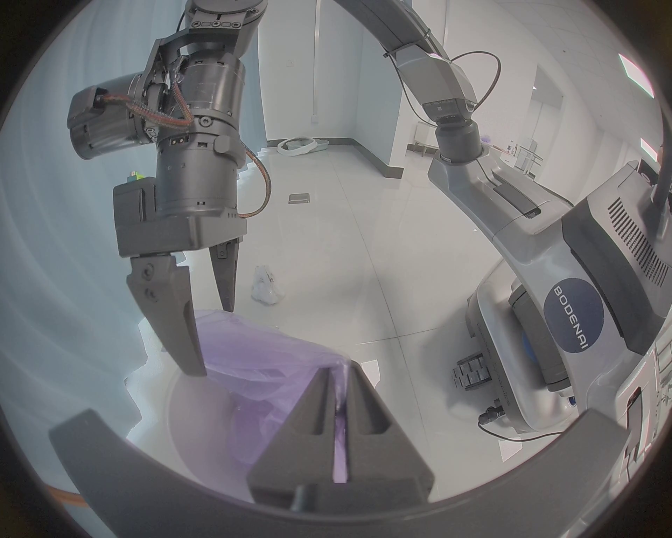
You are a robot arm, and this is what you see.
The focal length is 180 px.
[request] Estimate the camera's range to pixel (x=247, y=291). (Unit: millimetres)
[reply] 550 mm
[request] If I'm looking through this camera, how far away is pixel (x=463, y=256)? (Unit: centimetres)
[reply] 72.6 cm
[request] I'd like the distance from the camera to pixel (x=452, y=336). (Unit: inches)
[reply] 18.9 in
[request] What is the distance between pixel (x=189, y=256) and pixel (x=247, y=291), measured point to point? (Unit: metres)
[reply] 0.363 m
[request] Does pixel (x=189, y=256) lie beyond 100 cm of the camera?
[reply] No
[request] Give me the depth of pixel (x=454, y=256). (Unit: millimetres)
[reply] 722 mm
